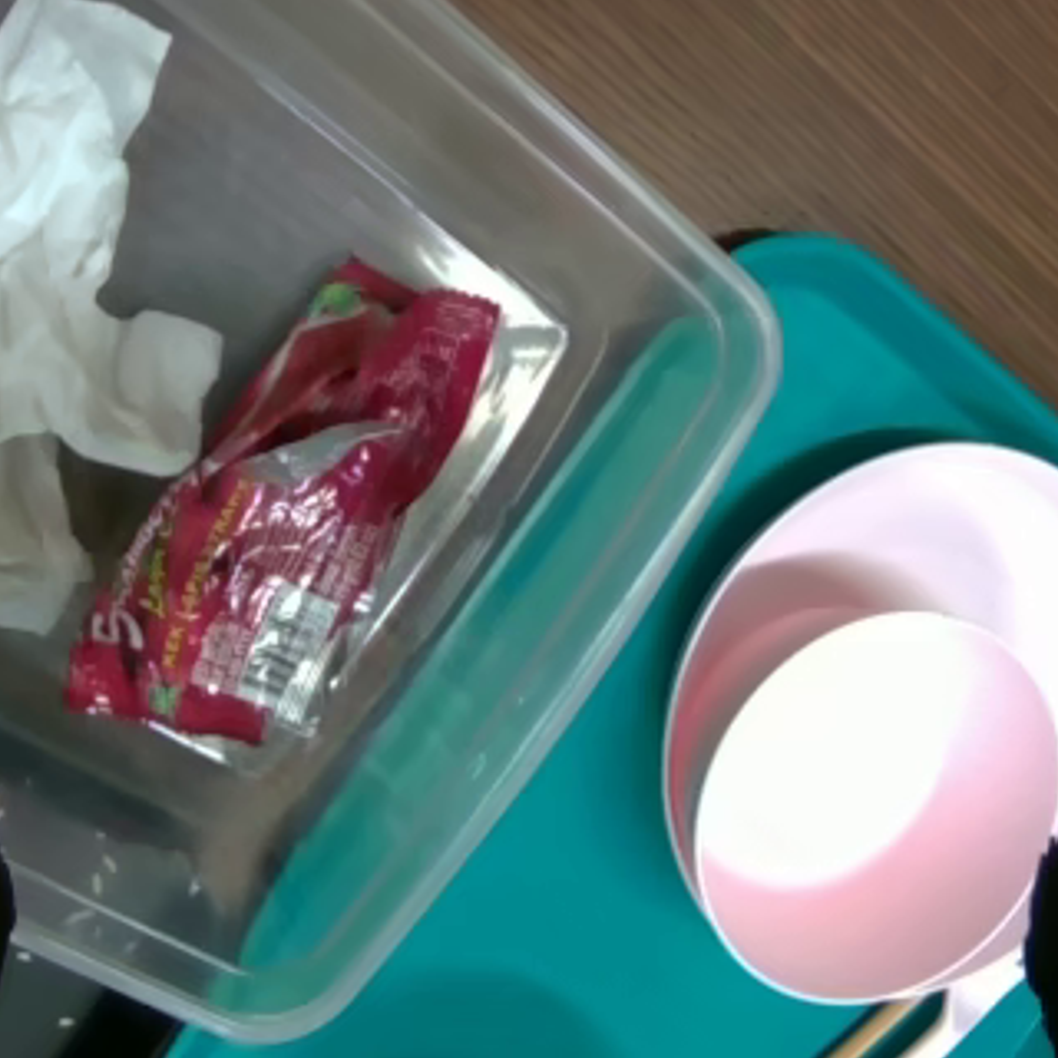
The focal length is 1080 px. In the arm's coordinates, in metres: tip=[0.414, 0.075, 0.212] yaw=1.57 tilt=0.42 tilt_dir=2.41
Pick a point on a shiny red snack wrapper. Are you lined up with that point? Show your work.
Shiny red snack wrapper: pixel (229, 606)
Spot straight below the gripper: (316, 530)
Gap right in the picture ≈ -0.020 m
Gap up in the picture ≈ -0.018 m
Picture right, in the arm's axes = (cos(yaw), sin(yaw)) = (cos(1.57), sin(1.57)) = (0.001, 1.000)
Picture up, in the arm's axes = (-sin(yaw), cos(yaw)) = (-1.000, 0.001)
Move = gap right × picture right + gap up × picture up = -0.020 × (0.001, 1.000) + (-0.018) × (-1.000, 0.001) = (0.018, -0.020) m
Target = tip + move = (0.414, 0.075) + (0.018, -0.020) = (0.432, 0.055) m
Distance to move = √(0.018² + (-0.020)²) = 0.027 m
Lined up (within 0.02 m)? 0.027 ≥ 0.02, so no
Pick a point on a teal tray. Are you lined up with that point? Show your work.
Teal tray: pixel (560, 980)
Spot straight below the gripper: (316, 530)
Gap right in the picture ≈ 0.078 m
Gap up in the picture ≈ -0.159 m
Picture right, in the arm's axes = (cos(yaw), sin(yaw)) = (cos(1.57), sin(1.57)) = (0.001, 1.000)
Picture up, in the arm's axes = (-sin(yaw), cos(yaw)) = (-1.000, 0.001)
Move = gap right × picture right + gap up × picture up = 0.078 × (0.001, 1.000) + (-0.159) × (-1.000, 0.001) = (0.159, 0.078) m
Target = tip + move = (0.414, 0.075) + (0.159, 0.078) = (0.573, 0.153) m
Distance to move = √(0.159² + 0.078²) = 0.177 m
Lined up (within 0.02 m)? 0.177 ≥ 0.02, so no
